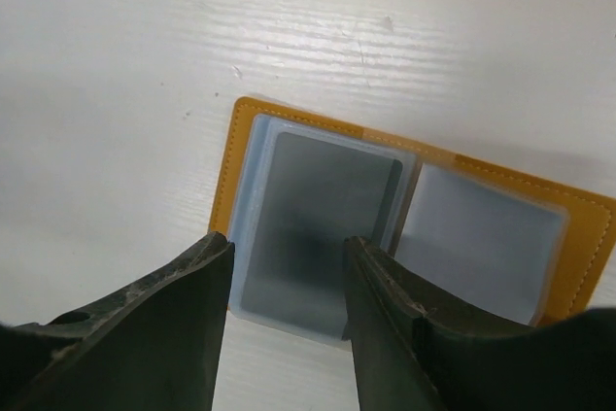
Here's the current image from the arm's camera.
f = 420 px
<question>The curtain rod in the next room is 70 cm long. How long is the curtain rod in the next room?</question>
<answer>The curtain rod is 70 cm long.</answer>
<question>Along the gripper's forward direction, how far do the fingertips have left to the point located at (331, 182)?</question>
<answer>~37 millimeters</answer>
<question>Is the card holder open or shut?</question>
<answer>Open</answer>
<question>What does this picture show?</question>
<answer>Two dark gripper fingers are above an orange-brown card holder with clear sleeves, lying open on a pale surface.</answer>
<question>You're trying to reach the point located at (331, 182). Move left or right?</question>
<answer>Right</answer>
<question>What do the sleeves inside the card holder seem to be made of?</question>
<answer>They seem to be made of clear plastic.</answer>
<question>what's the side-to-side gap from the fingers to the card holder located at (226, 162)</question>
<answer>Left 29 millimeters</answer>
